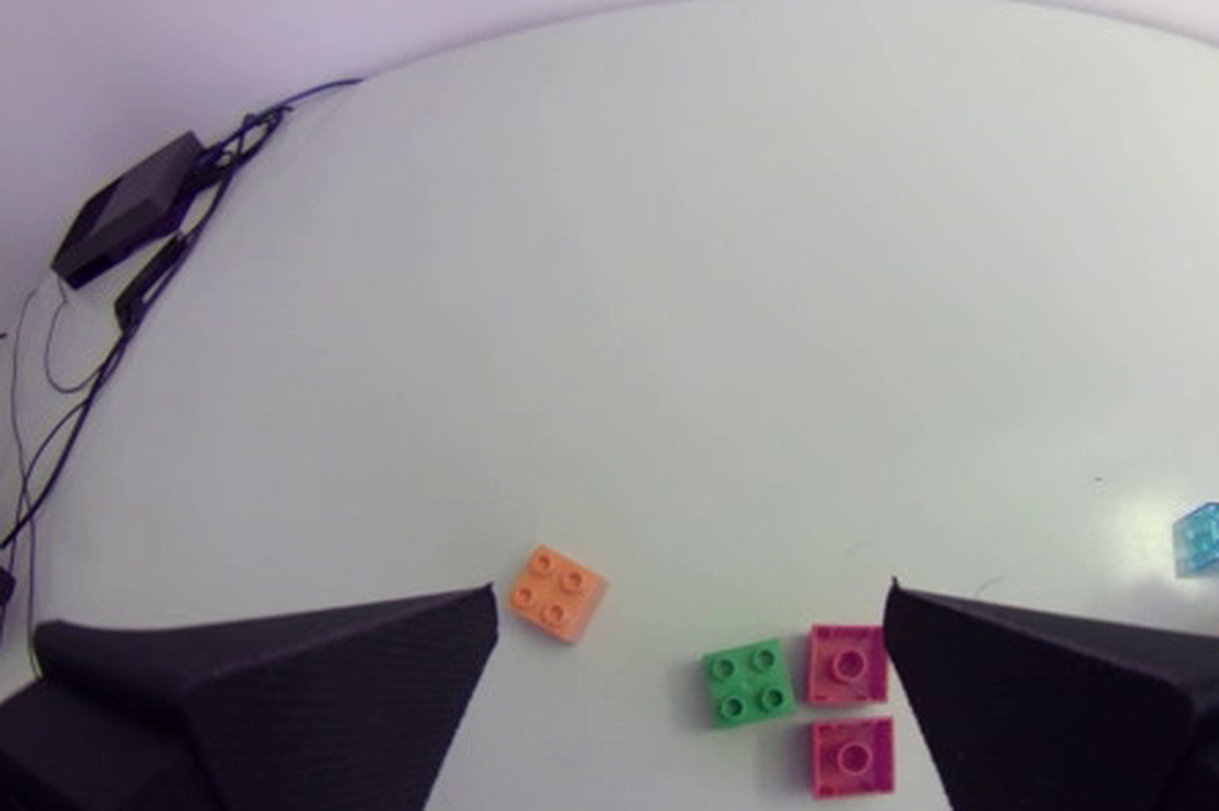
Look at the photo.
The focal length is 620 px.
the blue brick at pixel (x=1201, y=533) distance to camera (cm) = 23
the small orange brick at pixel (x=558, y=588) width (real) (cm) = 4
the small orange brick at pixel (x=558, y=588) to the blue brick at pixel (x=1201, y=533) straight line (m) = 0.31
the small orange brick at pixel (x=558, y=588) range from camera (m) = 0.25
